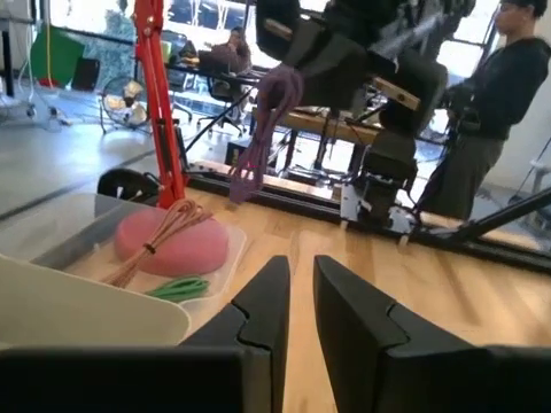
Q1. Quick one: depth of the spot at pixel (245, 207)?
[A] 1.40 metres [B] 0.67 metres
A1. [B]

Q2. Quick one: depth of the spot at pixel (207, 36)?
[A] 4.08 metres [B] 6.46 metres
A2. [A]

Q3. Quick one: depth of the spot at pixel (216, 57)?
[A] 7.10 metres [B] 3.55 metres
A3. [B]

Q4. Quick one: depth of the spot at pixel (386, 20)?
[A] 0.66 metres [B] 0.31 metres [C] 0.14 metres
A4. [B]

